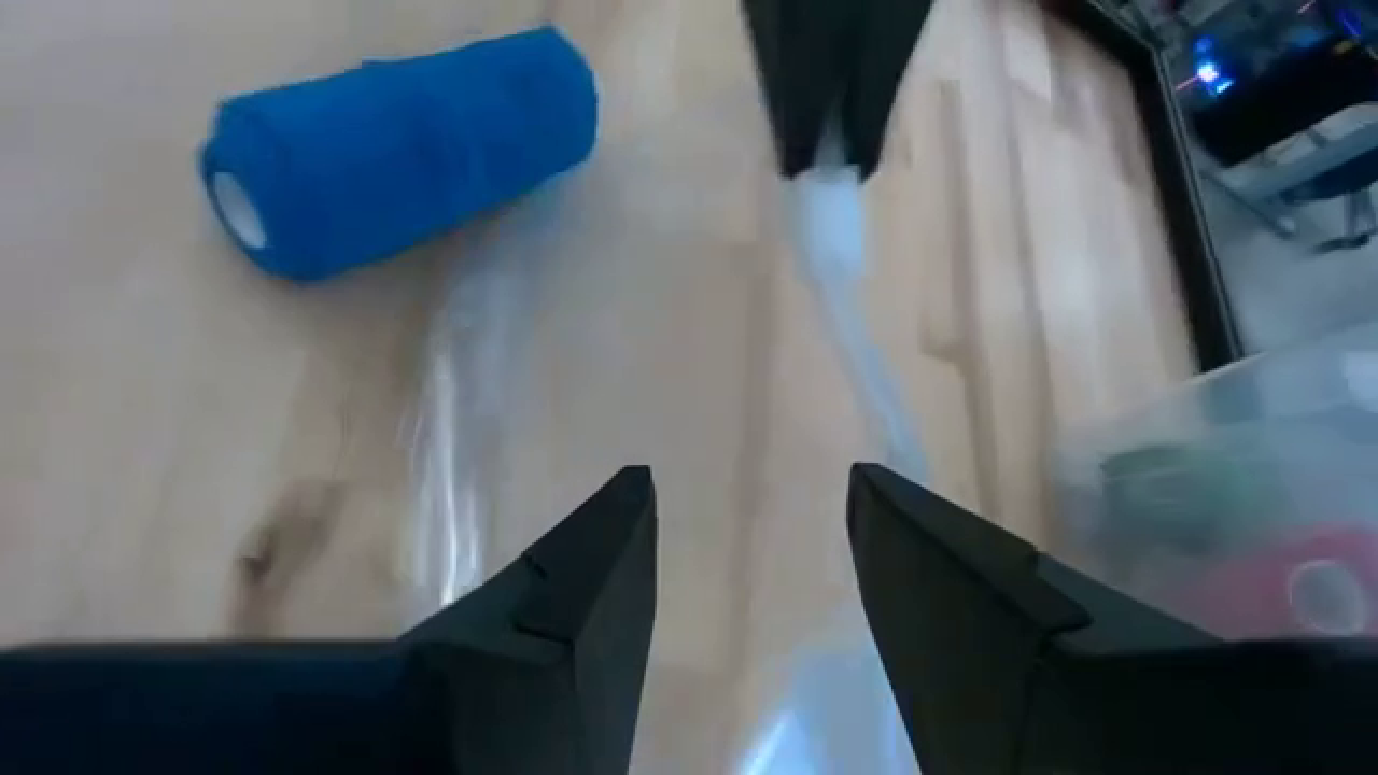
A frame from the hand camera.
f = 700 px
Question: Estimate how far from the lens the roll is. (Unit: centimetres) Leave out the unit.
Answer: 16.1

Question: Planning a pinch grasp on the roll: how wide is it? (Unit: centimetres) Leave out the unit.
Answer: 4.4

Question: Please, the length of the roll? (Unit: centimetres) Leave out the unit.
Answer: 10.6

